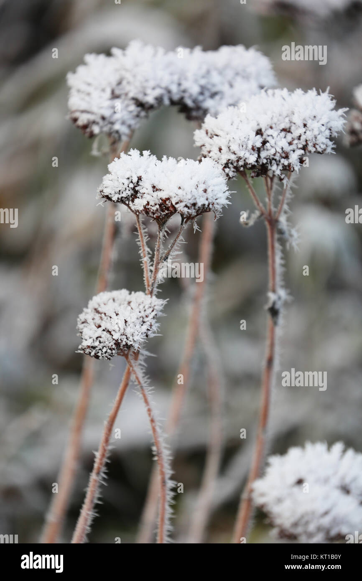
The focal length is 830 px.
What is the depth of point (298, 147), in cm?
28.2
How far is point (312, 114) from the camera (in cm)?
28.2
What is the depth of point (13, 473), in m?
0.540
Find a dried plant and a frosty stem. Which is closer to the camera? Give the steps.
Dried plant: pixel (271, 159), depth: about 28.4 cm
Frosty stem: pixel (83, 391), depth: about 37.2 cm
Compare the depths: 28.4 < 37.2
Closer to the camera: dried plant
